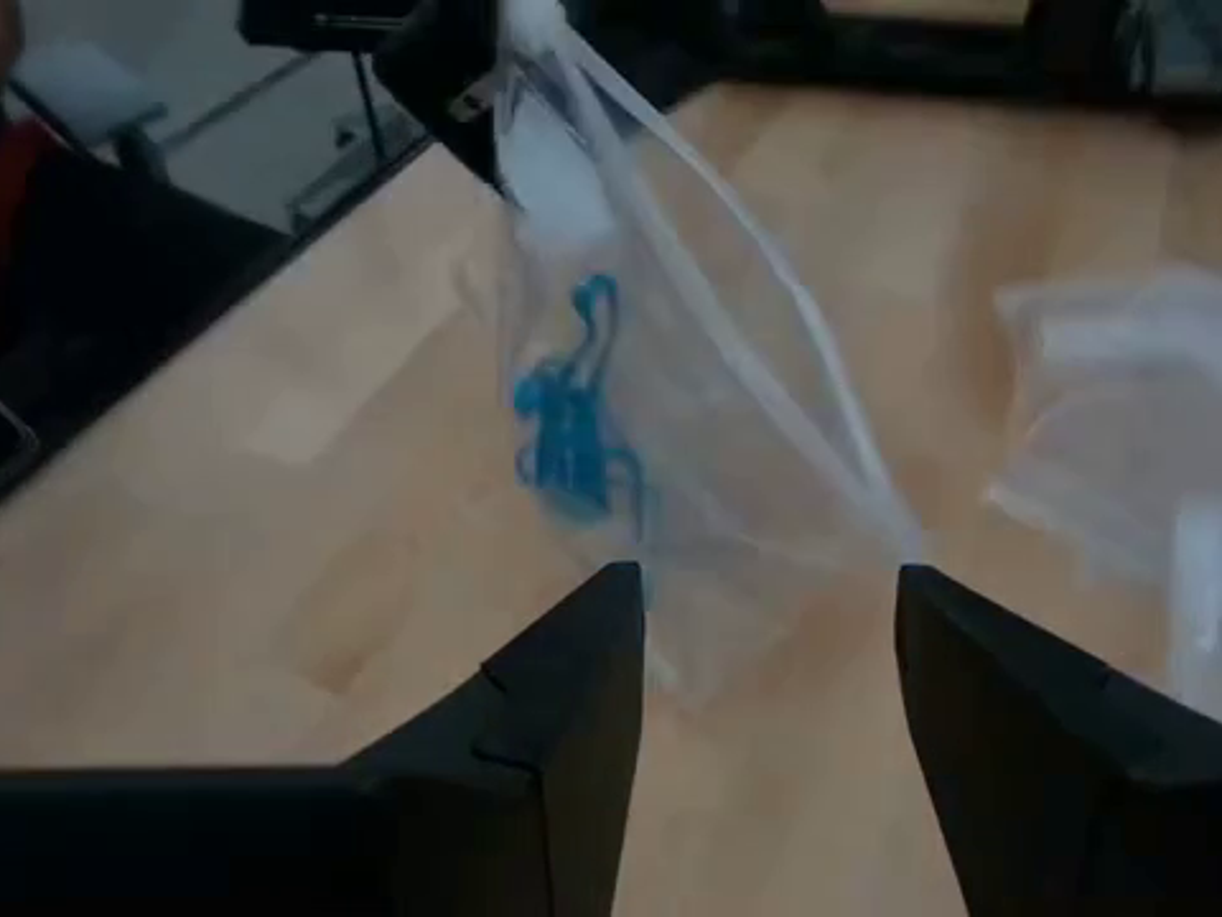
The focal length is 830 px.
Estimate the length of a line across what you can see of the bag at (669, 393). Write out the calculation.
Physical size ≈ 16.8 cm
Edge pixels: (497, 143), (808, 596)
Size in pixels = √((808 - 497)² + (596 - 143)²) = 549 px
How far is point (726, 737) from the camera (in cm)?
24.5
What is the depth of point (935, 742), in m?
0.091
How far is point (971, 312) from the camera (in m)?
0.359
